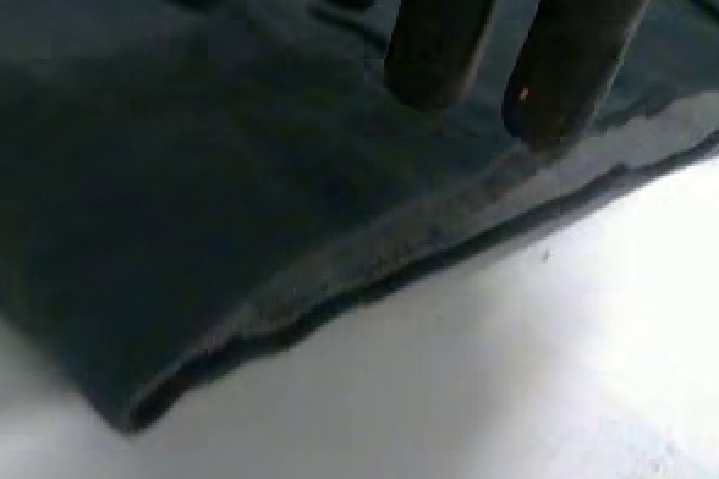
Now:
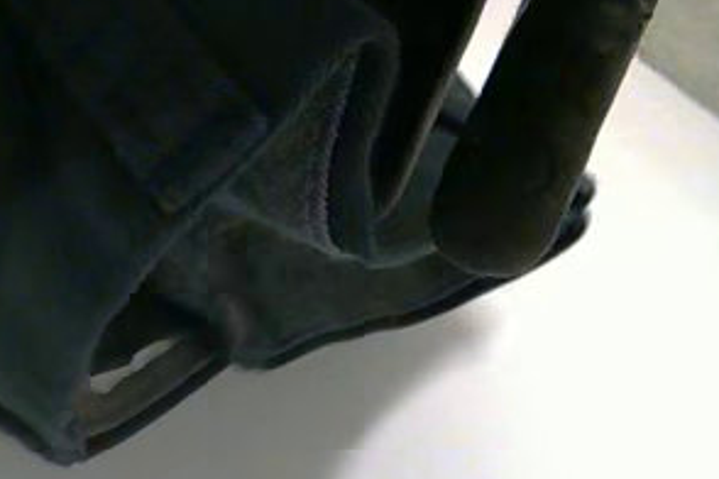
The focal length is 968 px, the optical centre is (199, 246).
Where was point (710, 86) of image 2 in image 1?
out of view
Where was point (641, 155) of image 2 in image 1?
out of view
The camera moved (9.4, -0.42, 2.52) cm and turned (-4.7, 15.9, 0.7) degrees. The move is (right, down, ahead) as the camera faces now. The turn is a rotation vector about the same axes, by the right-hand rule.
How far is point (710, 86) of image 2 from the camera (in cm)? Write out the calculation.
In image 1: out of view, so can't triangulate
Depth ≈ 57.5 cm
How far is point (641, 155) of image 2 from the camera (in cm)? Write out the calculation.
In image 1: out of view, so can't triangulate
Depth ≈ 47.1 cm
